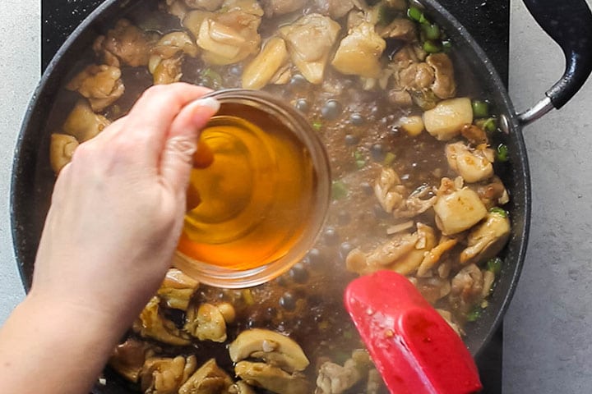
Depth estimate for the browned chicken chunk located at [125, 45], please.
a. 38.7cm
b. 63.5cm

b. 63.5cm

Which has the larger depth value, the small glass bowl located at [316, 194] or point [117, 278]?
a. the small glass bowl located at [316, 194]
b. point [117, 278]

a. the small glass bowl located at [316, 194]

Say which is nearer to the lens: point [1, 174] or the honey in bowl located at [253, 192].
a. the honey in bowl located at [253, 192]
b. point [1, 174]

a. the honey in bowl located at [253, 192]

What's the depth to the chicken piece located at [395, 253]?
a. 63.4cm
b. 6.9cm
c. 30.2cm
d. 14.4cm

a. 63.4cm

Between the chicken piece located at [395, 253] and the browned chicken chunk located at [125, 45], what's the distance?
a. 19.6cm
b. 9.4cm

a. 19.6cm

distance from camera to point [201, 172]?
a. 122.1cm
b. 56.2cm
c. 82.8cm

b. 56.2cm

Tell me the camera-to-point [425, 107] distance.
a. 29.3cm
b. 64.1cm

b. 64.1cm

